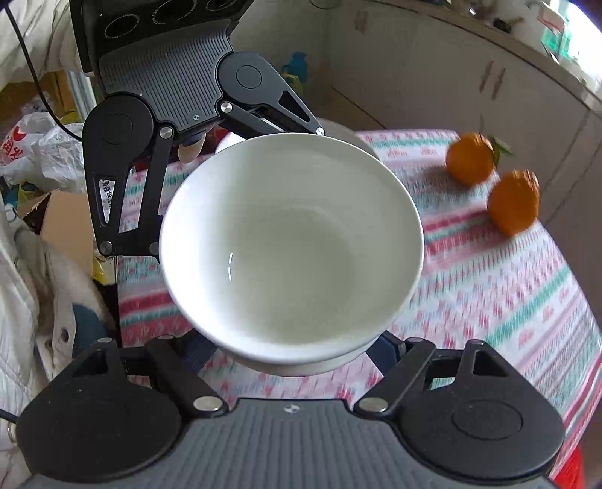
Input: Determine whether the point at (349, 49) or the point at (160, 101) is closer to the camera. Answer in a sentence.
Output: Comparing the point at (349, 49) and the point at (160, 101), the smaller distance from the camera belongs to the point at (160, 101).
Input: Estimate, in the real 3D scene, the distance from the point at (349, 49) to the point at (259, 187). (Unit: centimetres) Answer in a sentence.
Output: The point at (259, 187) lies at a distance from the point at (349, 49) of about 166.4 centimeters.
Input: I want the one farther from the camera, the point at (291, 77) or the point at (264, 99). Answer in a sentence.
Output: Of the point at (291, 77) and the point at (264, 99), the more remote from the camera is the point at (291, 77).
Input: Give the depth of the point at (335, 148) relative to the camera. (Unit: centimetres) Answer in a sentence.
Output: Relative to the camera, the point at (335, 148) sits at a depth of 12.8 centimeters.
Input: Please compare the point at (449, 82) and the point at (259, 187) and say which is nearer to the camera. Answer in a sentence.
Output: Of the point at (259, 187) and the point at (449, 82), the one nearer the lens is the point at (259, 187).
